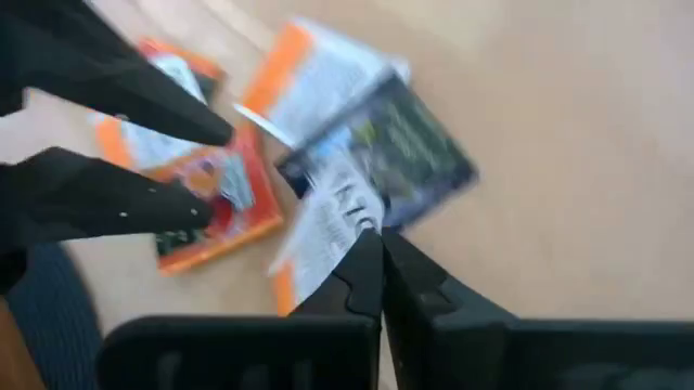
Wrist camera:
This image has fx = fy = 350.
> Given 0.5 m, is the orange-red sachet at x=258, y=195 nearer the camera than that?
Yep
> What distance separates the black sachet at x=418, y=141 from the camera? Answer in a sentence.
Relative to the camera, the black sachet at x=418, y=141 sits at a depth of 0.169 m.
> quick check: pixel x=347, y=76 or pixel x=450, y=183 closer to cam? Answer in a sentence.
Between pixel x=347, y=76 and pixel x=450, y=183, the one more in the foreground is pixel x=450, y=183.
> Is the white sachet at x=324, y=221 less than 0.08 m out from the lens?
Nope
> What is the distance between the white sachet at x=324, y=221 and the black sachet at x=418, y=141, measured point to point? Answer in a sentence.
The straight-line distance between the white sachet at x=324, y=221 and the black sachet at x=418, y=141 is 0.059 m.
> What's the camera's distance to pixel x=402, y=109? Answer in a sentence.
From the viewpoint of this photo, pixel x=402, y=109 is 0.175 m away.
> camera to pixel x=59, y=304 longer than camera to pixel x=407, y=121?
Yep
